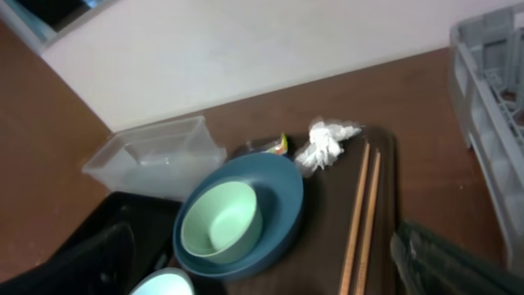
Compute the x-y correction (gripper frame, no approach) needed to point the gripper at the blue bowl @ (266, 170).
Right by 0.9 cm, down by 14.0 cm.
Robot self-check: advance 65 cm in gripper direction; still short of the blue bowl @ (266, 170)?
No.
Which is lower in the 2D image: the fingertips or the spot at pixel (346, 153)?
The fingertips.
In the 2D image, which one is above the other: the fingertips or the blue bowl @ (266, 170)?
The blue bowl @ (266, 170).
